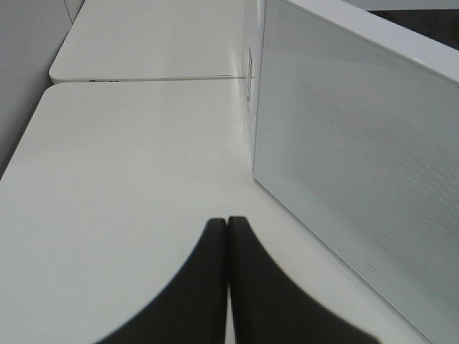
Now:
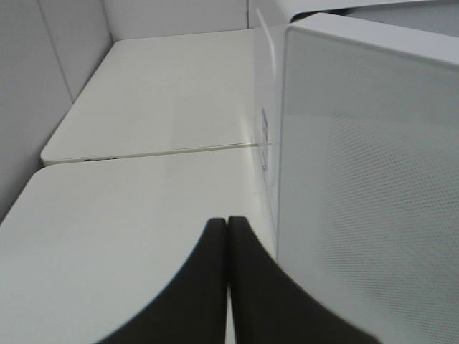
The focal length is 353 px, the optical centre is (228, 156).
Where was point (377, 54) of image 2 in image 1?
[329, 28]
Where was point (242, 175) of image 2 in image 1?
[229, 104]
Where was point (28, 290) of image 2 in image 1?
[55, 185]
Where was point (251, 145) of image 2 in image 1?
[238, 77]
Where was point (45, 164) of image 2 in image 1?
[54, 82]
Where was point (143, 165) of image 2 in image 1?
[143, 89]
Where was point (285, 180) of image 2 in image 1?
[262, 112]
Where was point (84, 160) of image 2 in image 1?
[89, 80]
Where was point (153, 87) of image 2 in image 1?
[149, 11]
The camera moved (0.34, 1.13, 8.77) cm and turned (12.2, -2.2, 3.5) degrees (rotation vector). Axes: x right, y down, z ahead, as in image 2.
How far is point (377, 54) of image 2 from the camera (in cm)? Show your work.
Match in image 1: (329, 28)
Lens distortion: small
Without the rotation = (329, 28) rotated by (-12.2, 2.2, -3.5) degrees = (333, 101)
Disparity in y = 101 - 54 = 47 px
Pixels from centre = 101 - 156 = -55 px
Depth = (focal length × move down - pixels from centre × move ahead) / disparity = (353 × 1.13 - (-55) × 8.77) / 47 = (398.89 - (-482.35)) / 47 = 881.24 / 47 = 18.7 cm
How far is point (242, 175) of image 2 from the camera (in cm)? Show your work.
Match in image 1: (229, 104)
Lens distortion: small
Without the rotation = (229, 104) rotated by (-12.2, 2.2, -3.5) degrees = (242, 179)
Disparity in y = 179 - 175 = 4 px, too small to triangulate
Depth by eye ≈ 50.1 cm
